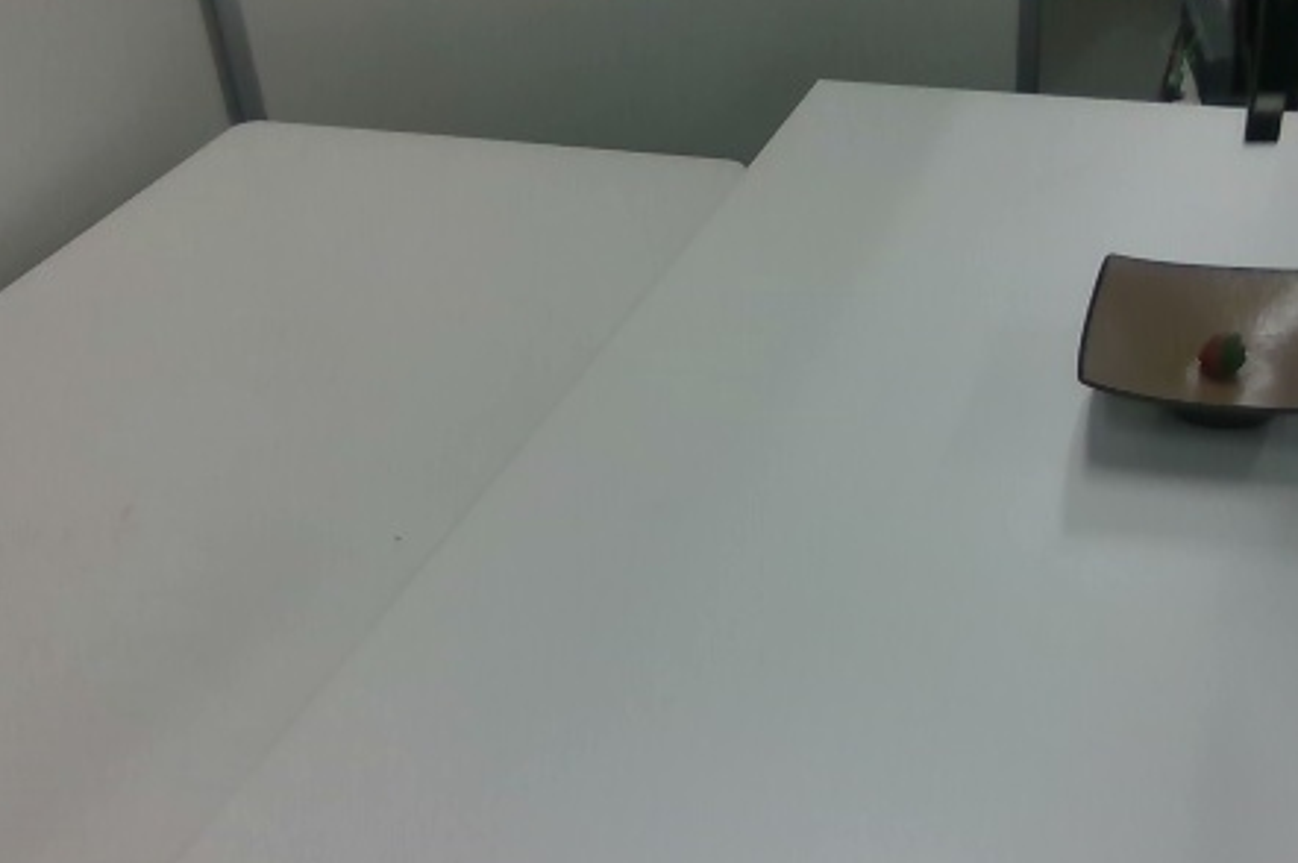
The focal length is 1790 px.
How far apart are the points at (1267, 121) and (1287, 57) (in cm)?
5.3
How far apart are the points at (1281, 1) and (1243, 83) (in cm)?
11.7
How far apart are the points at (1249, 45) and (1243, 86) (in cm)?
9.8
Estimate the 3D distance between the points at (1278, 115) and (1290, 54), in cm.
4.8
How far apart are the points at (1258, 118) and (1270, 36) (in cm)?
6.0
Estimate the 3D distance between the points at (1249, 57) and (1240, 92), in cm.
10.0
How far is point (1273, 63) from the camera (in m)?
1.108
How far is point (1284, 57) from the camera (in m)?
1.105
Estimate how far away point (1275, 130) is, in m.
1.148
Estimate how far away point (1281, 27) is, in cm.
109.8
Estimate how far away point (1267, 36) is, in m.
1.101
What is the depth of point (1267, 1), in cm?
111.8
